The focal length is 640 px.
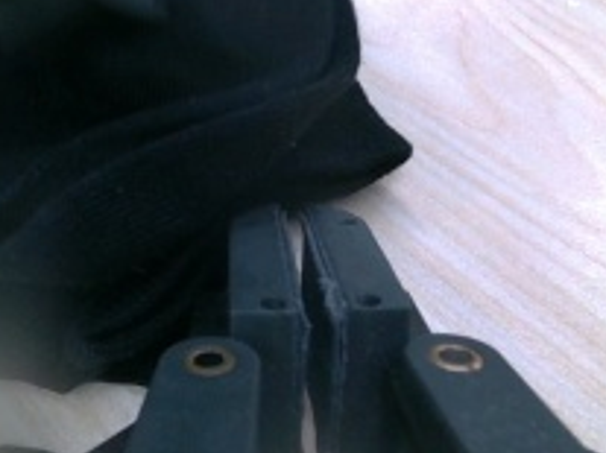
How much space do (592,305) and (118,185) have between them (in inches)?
3.47

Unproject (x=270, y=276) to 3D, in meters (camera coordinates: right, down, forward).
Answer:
(-0.004, 0.005, 0.070)

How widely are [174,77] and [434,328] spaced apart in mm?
62

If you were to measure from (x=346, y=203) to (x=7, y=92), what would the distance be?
0.062m

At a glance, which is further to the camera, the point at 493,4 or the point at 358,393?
the point at 493,4

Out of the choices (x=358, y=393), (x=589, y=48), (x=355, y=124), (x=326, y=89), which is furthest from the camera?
(x=589, y=48)

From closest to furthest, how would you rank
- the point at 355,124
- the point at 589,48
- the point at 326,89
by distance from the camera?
the point at 326,89, the point at 355,124, the point at 589,48

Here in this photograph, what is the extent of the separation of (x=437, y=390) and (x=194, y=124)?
0.046 m

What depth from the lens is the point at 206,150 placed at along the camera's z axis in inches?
3.25

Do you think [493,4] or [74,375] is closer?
[74,375]

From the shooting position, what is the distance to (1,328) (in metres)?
0.088

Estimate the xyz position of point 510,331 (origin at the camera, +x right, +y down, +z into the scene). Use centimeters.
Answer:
(3.6, 1.9, 11.6)

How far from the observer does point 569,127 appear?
0.460 ft

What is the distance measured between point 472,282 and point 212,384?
75 mm

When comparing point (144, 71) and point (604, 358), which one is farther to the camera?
point (604, 358)

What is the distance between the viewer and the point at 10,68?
10.0cm

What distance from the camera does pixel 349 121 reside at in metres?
0.115

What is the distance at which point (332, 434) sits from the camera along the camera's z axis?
0.068 meters

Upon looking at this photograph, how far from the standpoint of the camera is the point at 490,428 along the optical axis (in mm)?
54

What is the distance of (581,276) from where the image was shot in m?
0.123

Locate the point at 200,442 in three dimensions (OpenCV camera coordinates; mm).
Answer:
(-8, 17, 50)

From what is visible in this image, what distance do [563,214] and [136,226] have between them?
0.086 metres

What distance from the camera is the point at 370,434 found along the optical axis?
67 mm
